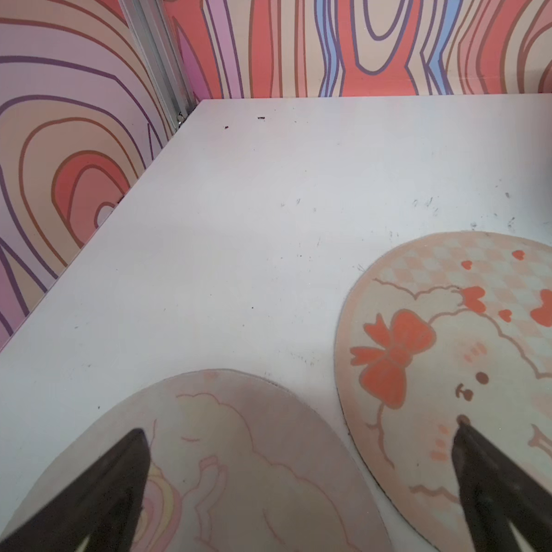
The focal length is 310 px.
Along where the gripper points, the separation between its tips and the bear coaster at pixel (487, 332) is 7.8 cm.
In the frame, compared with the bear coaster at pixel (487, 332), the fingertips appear lower.
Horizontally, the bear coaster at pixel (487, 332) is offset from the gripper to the right.
